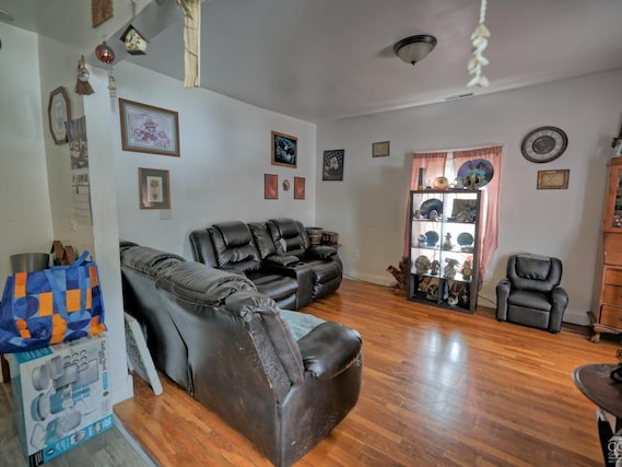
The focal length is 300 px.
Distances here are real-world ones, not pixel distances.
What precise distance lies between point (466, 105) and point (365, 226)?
2097mm

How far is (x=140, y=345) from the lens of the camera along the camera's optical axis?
200 centimetres

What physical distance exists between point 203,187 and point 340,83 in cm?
194

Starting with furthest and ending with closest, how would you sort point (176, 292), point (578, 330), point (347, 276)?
1. point (347, 276)
2. point (578, 330)
3. point (176, 292)

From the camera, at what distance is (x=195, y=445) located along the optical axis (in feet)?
5.39

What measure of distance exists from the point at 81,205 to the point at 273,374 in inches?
62.2

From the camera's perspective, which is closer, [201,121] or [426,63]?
[426,63]

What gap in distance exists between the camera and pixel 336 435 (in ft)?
5.79

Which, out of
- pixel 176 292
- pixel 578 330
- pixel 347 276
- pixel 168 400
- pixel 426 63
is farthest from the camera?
pixel 347 276

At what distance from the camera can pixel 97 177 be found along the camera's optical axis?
173 cm

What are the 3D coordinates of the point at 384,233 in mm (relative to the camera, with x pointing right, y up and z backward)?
(1113, 0, -4675)

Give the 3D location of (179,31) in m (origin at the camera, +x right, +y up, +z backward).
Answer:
(-0.96, 1.48, -2.16)

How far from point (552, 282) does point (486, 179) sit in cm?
132

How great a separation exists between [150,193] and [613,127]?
471cm

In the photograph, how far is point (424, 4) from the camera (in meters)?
1.88

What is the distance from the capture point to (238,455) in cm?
160

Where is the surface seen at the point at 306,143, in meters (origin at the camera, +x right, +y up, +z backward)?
(-0.09, 1.51, -5.08)

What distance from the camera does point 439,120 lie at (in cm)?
407

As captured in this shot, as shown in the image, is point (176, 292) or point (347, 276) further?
point (347, 276)

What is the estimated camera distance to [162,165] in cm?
310

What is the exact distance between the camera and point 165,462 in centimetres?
154

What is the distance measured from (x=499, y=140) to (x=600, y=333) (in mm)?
2254

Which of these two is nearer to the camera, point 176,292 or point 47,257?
point 176,292
